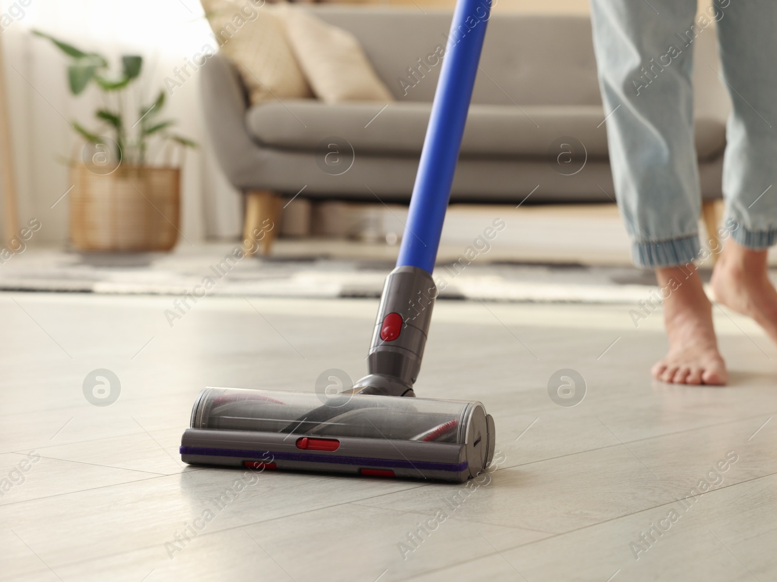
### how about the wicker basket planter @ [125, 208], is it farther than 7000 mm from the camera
nope

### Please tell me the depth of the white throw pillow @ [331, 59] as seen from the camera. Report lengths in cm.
439.9 cm

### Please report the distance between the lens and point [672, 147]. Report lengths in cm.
232.2 cm

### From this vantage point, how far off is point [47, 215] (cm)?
487.5 cm

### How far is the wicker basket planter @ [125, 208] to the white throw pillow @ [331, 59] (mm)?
718 mm

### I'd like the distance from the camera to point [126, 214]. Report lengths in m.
4.517 m

